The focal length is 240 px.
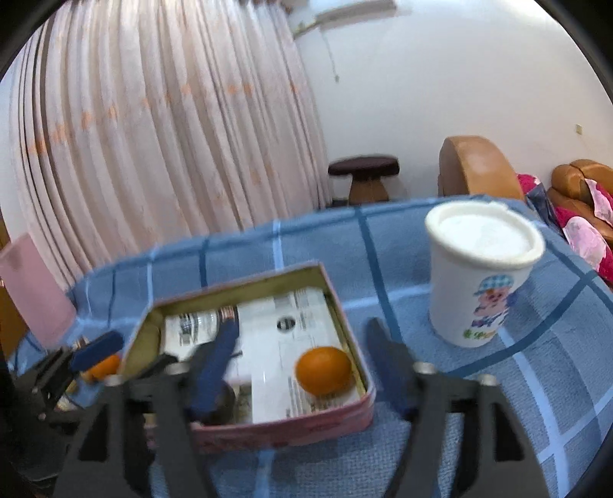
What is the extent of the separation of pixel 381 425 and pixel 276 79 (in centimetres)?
223.4

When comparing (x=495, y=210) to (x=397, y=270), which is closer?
(x=495, y=210)

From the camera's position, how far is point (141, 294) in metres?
0.306

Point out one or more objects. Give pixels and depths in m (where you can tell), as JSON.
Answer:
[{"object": "pink kettle", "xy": [36, 291]}, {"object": "tin", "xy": [356, 406], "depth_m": 0.104}, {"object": "white lidded cup", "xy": [481, 284], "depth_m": 0.113}, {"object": "orange", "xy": [324, 371], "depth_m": 0.142}]

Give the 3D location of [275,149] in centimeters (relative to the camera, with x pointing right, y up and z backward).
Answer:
(-19.4, 92.6, -176.9)

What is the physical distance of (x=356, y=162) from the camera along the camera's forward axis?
6.041 feet

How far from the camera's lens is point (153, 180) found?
3.316 feet

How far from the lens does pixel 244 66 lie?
49.73 inches

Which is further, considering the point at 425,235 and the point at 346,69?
the point at 346,69

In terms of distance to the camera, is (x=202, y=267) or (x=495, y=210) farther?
(x=202, y=267)

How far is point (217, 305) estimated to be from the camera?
9.66 inches

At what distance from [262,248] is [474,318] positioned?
0.234m

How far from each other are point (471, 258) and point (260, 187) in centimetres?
167.7

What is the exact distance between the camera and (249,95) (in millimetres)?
1393

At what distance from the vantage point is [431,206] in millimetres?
259

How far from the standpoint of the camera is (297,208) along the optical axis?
82.87 inches

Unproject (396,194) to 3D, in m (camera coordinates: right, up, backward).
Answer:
(1.028, 0.717, -2.257)

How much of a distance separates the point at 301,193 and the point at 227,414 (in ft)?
6.917
